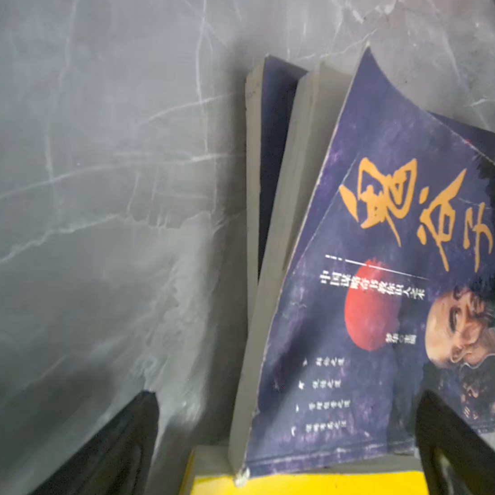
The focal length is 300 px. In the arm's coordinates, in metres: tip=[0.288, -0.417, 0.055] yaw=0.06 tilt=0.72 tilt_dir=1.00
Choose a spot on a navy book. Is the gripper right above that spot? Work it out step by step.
Navy book: pixel (413, 281)
Going straight down, the gripper lands at: (264, 391)
Gap right in the image ≈ 0.078 m
Gap up in the image ≈ 0.035 m
Image right, in the arm's axes = (cos(yaw), sin(yaw)) = (cos(0.06), sin(0.06)) = (0.998, 0.060)
Image up, in the arm's axes = (-sin(yaw), cos(yaw)) = (-0.060, 0.998)
Move = gap right * image right + gap up * image up = 0.078 * (0.998, 0.060) + 0.035 * (-0.060, 0.998) = (0.076, 0.040) m
Target = tip + move = (0.288, -0.417) + (0.076, 0.040) = (0.364, -0.377) m
Length of the move = sqrt(0.076^2 + 0.040^2) = 0.086 m
Lined up (within 0.02 m)? 0.086 >= 0.02, so no
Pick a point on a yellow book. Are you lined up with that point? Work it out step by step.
Yellow book: pixel (383, 479)
Going straight down, the gripper lands at: (264, 391)
Gap right in the image ≈ 0.072 m
Gap up in the image ≈ -0.056 m
Image right, in the arm's axes = (cos(yaw), sin(yaw)) = (cos(0.06), sin(0.06)) = (0.998, 0.060)
Image up, in the arm's axes = (-sin(yaw), cos(yaw)) = (-0.060, 0.998)
Move = gap right * image right + gap up * image up = 0.072 * (0.998, 0.060) + (-0.056) * (-0.060, 0.998) = (0.075, -0.052) m
Target = tip + move = (0.288, -0.417) + (0.075, -0.052) = (0.363, -0.469) m
Length of the move = sqrt(0.075^2 + (-0.052)^2) = 0.091 m
Lined up (within 0.02 m)? 0.091 >= 0.02, so no
